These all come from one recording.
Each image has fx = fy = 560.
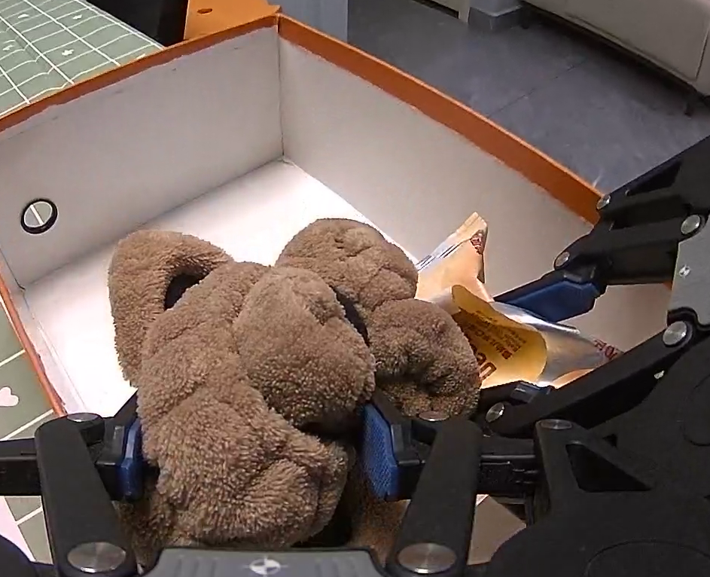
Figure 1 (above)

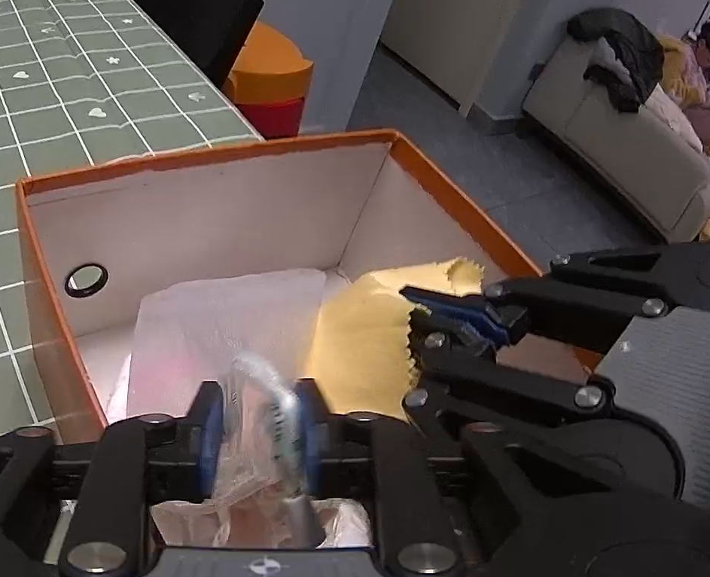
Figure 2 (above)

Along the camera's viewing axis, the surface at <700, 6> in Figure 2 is 2935 millimetres out.
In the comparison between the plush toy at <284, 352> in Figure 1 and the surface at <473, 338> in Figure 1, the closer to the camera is the plush toy at <284, 352> in Figure 1.
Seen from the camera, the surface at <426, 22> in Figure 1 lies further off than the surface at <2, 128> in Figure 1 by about 2036 millimetres.
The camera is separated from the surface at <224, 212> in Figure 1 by 361 millimetres.
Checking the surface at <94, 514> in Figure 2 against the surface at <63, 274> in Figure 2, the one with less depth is the surface at <94, 514> in Figure 2.
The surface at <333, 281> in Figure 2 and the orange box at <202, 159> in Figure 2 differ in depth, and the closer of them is the orange box at <202, 159> in Figure 2.
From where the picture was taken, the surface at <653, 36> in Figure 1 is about 1884 millimetres away.
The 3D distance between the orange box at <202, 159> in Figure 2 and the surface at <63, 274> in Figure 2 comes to 87 millimetres.
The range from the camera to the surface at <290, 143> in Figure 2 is 270 millimetres.
